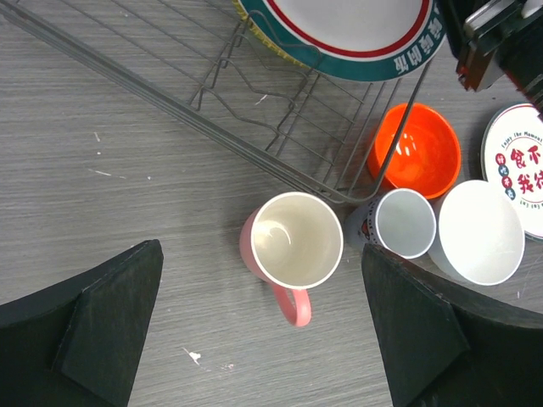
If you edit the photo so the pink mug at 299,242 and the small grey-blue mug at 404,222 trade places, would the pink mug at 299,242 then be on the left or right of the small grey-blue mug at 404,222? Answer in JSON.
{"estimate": "right"}
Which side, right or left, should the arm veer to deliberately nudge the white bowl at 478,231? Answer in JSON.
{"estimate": "right"}
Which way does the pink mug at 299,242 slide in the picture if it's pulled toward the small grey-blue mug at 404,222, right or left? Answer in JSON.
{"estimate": "right"}
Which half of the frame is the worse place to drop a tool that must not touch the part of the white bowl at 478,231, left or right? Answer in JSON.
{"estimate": "right"}
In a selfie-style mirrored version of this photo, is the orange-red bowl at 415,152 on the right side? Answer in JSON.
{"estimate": "no"}
